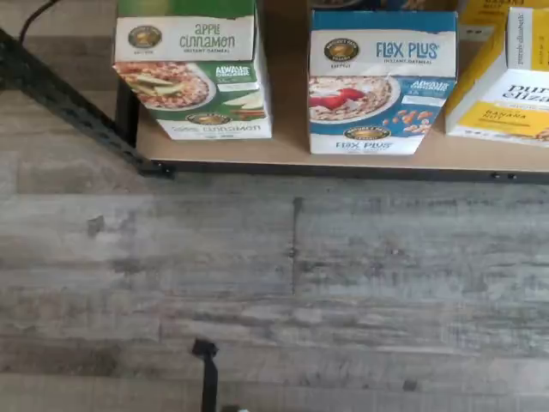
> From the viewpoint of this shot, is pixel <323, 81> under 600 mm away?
Yes
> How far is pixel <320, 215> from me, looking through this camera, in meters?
About 0.709 m
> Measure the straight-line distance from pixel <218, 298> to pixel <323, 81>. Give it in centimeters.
About 36.5 cm
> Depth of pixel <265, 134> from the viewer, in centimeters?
About 62.4 cm
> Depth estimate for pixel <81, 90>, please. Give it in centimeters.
About 76.5 cm
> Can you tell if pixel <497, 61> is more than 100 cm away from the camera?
No
